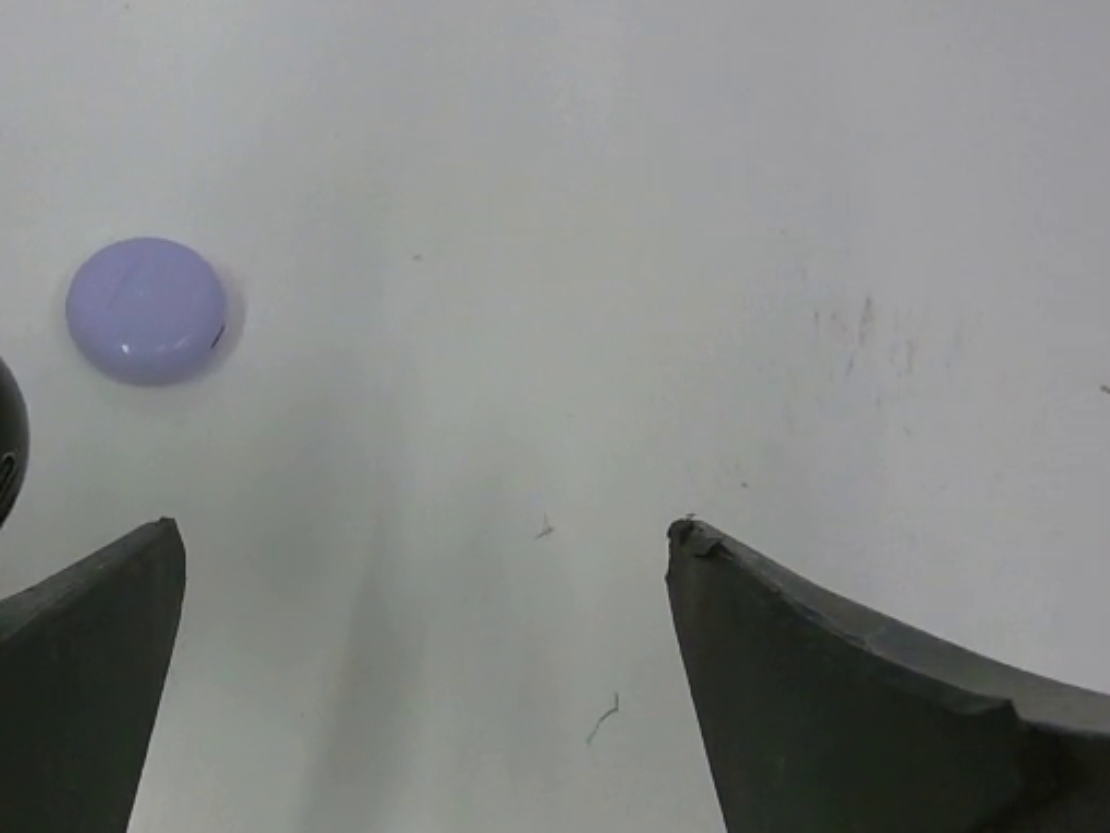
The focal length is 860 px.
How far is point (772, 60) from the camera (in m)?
0.36
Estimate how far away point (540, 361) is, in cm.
29.5
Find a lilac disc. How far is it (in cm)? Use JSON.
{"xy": [145, 300], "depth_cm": 26.3}
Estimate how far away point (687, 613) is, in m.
0.14
